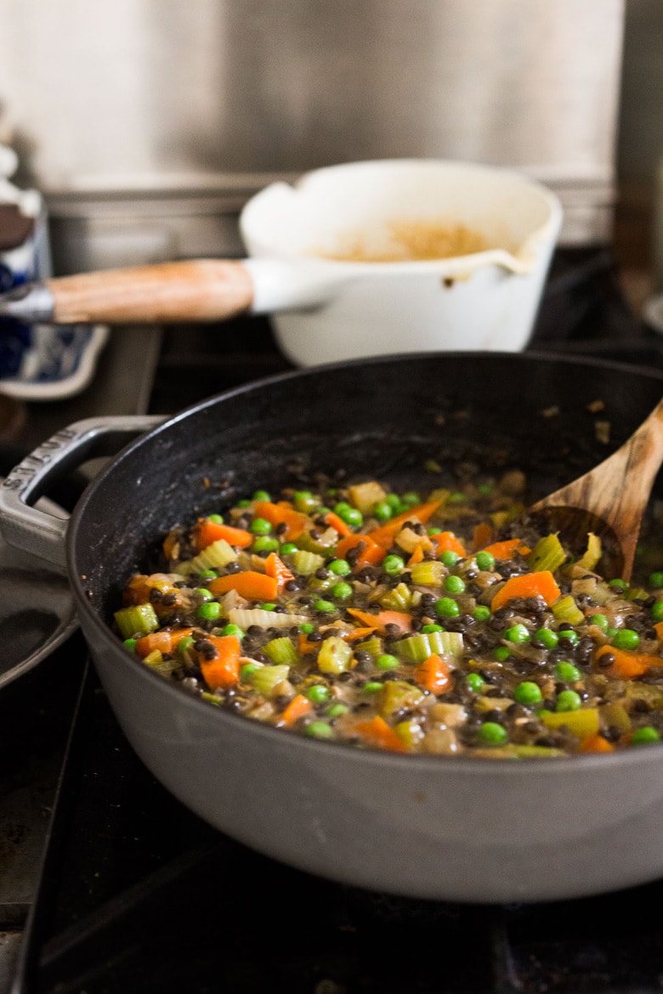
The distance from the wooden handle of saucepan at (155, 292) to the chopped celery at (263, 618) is 18.4 centimetres.
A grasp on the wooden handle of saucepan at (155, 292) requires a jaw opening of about 2.7 centimetres.
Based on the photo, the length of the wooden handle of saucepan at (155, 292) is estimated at 9.6 centimetres.
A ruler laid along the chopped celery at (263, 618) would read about 3.4 centimetres.
